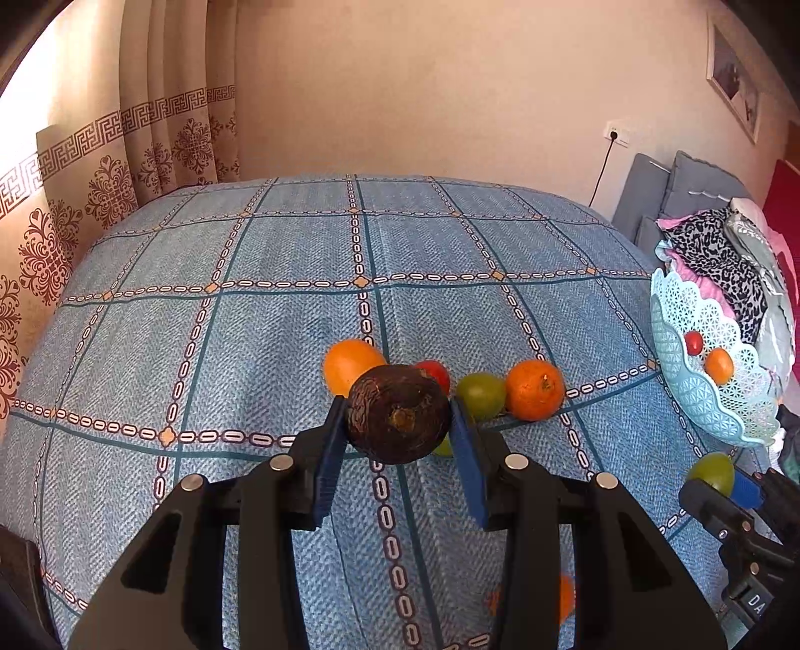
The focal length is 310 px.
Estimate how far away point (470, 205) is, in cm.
39.5
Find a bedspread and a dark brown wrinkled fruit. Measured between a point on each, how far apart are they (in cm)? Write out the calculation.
Bedspread: pixel (179, 355), depth ≈ 17.5 cm
Dark brown wrinkled fruit: pixel (398, 414), depth ≈ 10.5 cm
Offset in the image plane ≈ 15.2 cm
Depth offset = 17.5 - 10.5 = 7.0 cm
Total distance = sqrt(offset in the image plane^2 + depth offset^2) = sqrt(15.2^2 + 7.0^2) = 16.7 cm
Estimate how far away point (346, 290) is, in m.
0.243
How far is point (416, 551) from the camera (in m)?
0.120
